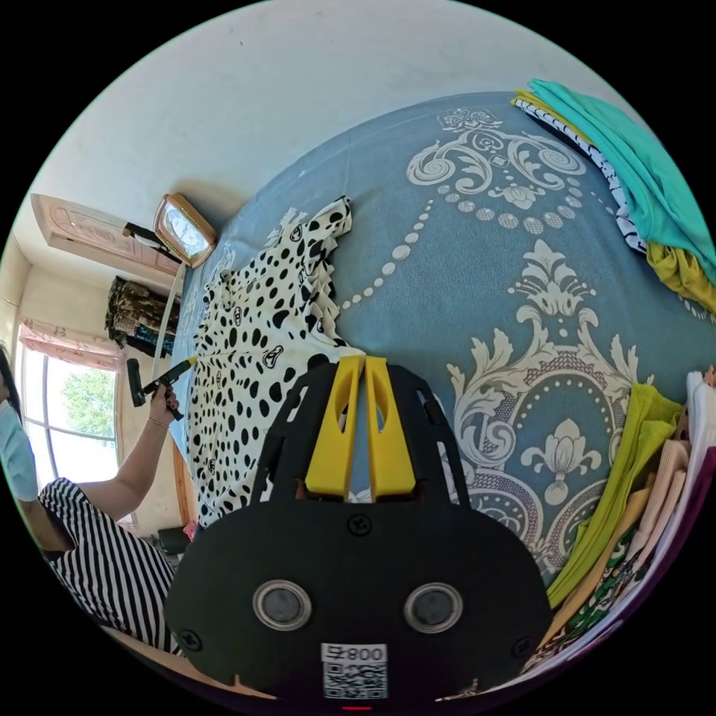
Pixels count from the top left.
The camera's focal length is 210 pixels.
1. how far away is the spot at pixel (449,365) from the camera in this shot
around 156 mm
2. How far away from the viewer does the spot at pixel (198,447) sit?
around 438 mm
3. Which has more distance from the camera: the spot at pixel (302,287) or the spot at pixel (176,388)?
the spot at pixel (176,388)
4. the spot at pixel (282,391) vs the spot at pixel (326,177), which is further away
the spot at pixel (326,177)
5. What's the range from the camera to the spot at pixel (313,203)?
around 322 mm
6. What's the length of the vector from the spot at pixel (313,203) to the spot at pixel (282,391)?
around 343 mm
